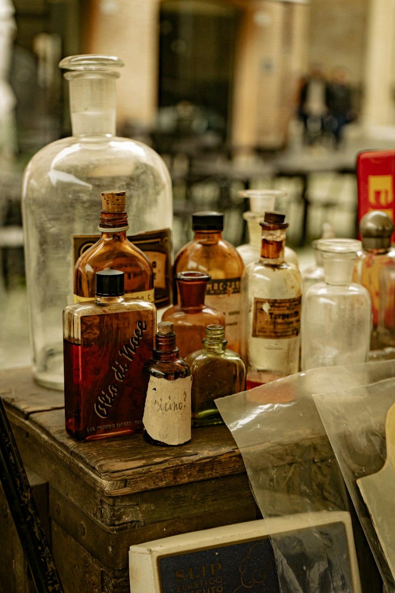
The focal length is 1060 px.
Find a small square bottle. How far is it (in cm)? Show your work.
Pixel: (106, 360)
Edge pixels: (98, 438), (115, 270)
Size in pixels = √((115 − 98)² + (438 − 270)²) = 169 px
Physical size ≈ 13.3 cm
Distance = focal length × physical size / size in pixels = 1060 × 13.3 / 169 = 83.4 cm
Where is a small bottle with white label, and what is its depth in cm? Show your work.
Pixel: (270, 309)
Edge pixels: (268, 381), (274, 212)
Size in pixels = √((274 − 268)² + (381 − 212)²) = 169 px
Physical size ≈ 14.7 cm
Distance = focal length × physical size / size in pixels = 1060 × 14.7 / 169 = 92.2 cm
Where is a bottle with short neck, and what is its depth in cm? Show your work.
Pixel: (79, 204)
Edge pixels: (48, 385), (117, 60)
Size in pixels = √((117 − 48)² + (385 − 60)²) = 332 px
Physical size ≈ 30.3 cm
Distance = focal length × physical size / size in pixels = 1060 × 30.3 / 332 = 96.7 cm
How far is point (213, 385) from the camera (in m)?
0.878
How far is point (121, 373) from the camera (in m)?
0.837
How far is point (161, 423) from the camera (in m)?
0.830
